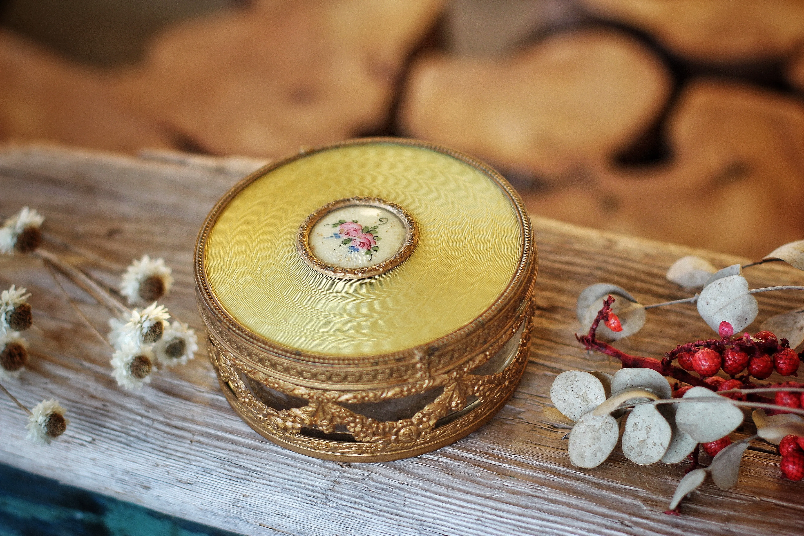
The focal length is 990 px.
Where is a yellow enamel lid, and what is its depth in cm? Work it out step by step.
Location: (391, 297)
Opposite edges: (203, 268), (527, 227)
Apparent size = sqrt((527 - 203)**2 + (268 - 227)**2) = 327 px
Actual size ~ 9.5 cm
Distance from the camera = focal length * actual size / apparent size = 990 * 9.5 / 327 = 28.8 cm
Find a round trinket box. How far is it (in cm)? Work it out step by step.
Location: (367, 297)
Opposite edges: (207, 329), (535, 264)
Apparent size = sqrt((535 - 207)**2 + (329 - 264)**2) = 334 px
Actual size ~ 9.5 cm
Distance from the camera = focal length * actual size / apparent size = 990 * 9.5 / 334 = 28.2 cm
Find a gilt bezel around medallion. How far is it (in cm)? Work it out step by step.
Location: (363, 270)
Opposite edges: (296, 246), (418, 233)
Apparent size = sqrt((418 - 296)**2 + (246 - 233)**2) = 123 px
Actual size ~ 3.6 cm
Distance from the camera = focal length * actual size / apparent size = 990 * 3.6 / 123 = 29.0 cm
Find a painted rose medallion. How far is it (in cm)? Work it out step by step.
Location: (357, 238)
Opposite edges: (297, 244), (415, 231)
Apparent size = sqrt((415 - 297)**2 + (244 - 231)**2) = 119 px
Actual size ~ 3.5 cm
Distance from the camera = focal length * actual size / apparent size = 990 * 3.5 / 119 = 29.1 cm
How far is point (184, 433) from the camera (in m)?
0.298
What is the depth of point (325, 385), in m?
0.262
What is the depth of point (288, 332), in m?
0.268
